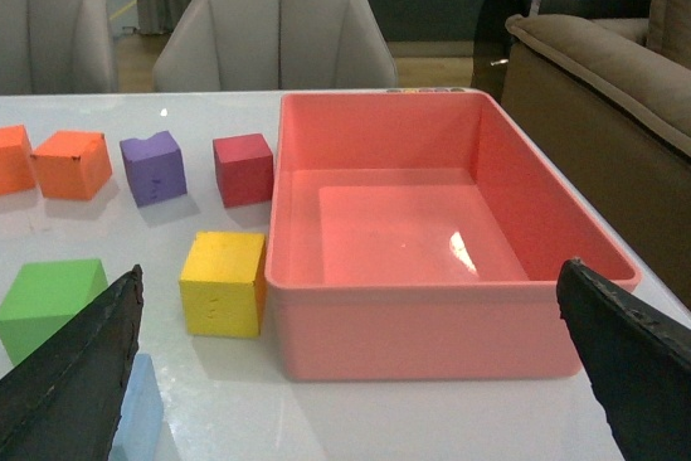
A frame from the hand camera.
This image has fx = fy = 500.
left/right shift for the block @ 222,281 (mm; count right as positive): -59
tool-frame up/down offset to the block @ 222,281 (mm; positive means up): -197
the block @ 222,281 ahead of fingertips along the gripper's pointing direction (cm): 20.9
